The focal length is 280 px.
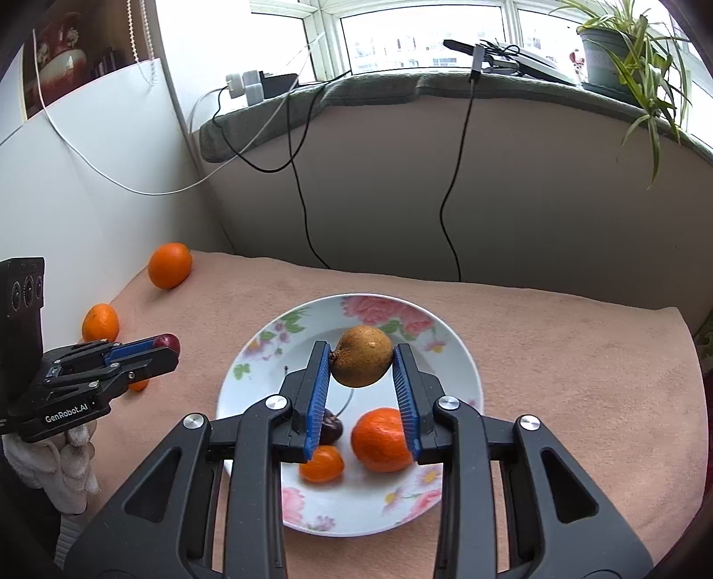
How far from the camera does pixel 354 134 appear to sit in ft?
1.059

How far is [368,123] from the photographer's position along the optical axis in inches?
12.03

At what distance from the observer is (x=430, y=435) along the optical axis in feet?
0.225

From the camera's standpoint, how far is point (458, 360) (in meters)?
0.165

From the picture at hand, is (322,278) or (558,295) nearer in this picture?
(558,295)

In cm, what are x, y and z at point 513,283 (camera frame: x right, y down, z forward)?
(23.7, 0.2, 37.6)

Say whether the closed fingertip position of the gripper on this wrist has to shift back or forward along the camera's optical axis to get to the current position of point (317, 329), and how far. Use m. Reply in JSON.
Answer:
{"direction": "forward", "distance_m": 0.089}

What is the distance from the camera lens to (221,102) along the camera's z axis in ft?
1.420

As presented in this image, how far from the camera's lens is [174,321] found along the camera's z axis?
28.8 centimetres

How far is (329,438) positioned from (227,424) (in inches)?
3.95

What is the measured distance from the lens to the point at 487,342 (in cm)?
20.1

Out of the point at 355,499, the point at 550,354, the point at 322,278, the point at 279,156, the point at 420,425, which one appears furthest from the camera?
the point at 279,156

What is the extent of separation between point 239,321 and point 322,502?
0.660 ft

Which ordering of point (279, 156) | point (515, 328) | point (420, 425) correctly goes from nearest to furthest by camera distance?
point (420, 425) < point (515, 328) < point (279, 156)

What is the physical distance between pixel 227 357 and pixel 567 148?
44.0cm

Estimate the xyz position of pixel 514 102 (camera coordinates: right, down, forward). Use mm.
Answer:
(175, -202, 224)

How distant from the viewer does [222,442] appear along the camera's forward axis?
2.45 inches

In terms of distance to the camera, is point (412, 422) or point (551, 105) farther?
point (551, 105)

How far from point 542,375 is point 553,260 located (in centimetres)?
23.4

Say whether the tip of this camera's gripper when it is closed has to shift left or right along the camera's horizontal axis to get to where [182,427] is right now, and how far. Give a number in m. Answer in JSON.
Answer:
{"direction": "left", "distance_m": 0.052}

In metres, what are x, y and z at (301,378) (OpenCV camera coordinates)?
(-0.021, 0.035, 0.094)

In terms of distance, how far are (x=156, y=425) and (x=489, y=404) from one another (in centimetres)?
29.1

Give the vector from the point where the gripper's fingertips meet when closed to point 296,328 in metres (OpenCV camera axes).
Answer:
(-0.052, 0.002, 0.088)

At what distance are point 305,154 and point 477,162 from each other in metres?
0.239

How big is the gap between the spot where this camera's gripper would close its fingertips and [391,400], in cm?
7.2

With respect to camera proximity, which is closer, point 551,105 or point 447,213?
point 551,105

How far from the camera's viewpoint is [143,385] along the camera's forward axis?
0.699 ft
